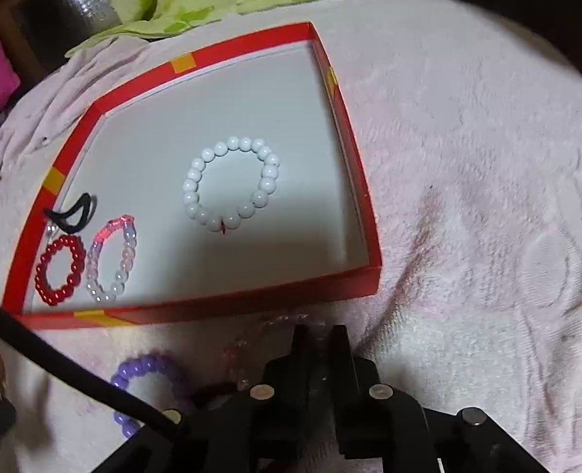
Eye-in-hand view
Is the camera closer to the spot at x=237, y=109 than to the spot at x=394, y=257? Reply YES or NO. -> NO.
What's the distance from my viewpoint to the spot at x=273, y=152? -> 0.175 m.
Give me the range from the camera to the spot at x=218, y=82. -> It's roughly 0.253 m from the lens.
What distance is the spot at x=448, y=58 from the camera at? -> Approximately 0.225 m.
